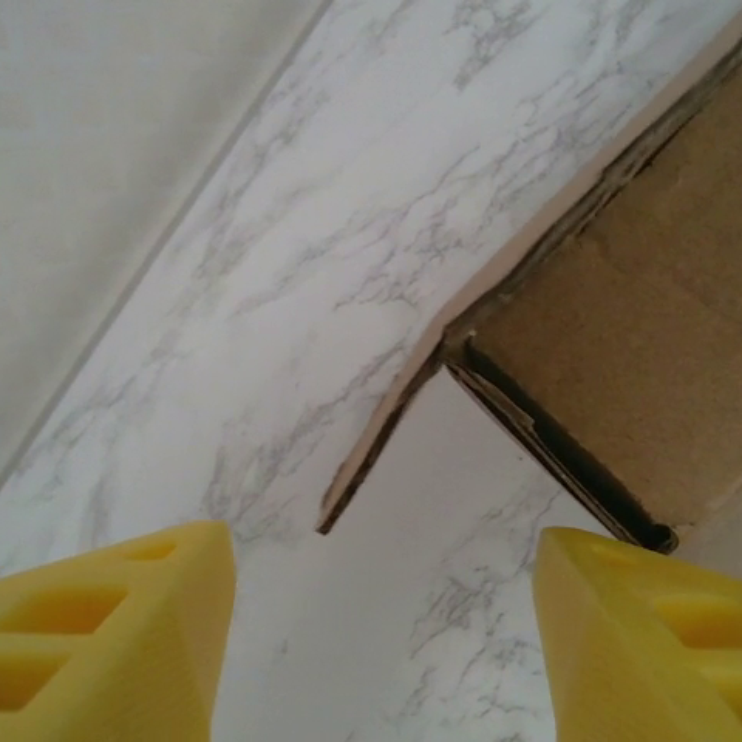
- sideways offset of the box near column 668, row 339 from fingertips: Right 4.3 centimeters
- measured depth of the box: 9.2 centimeters
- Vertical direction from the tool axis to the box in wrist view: Up
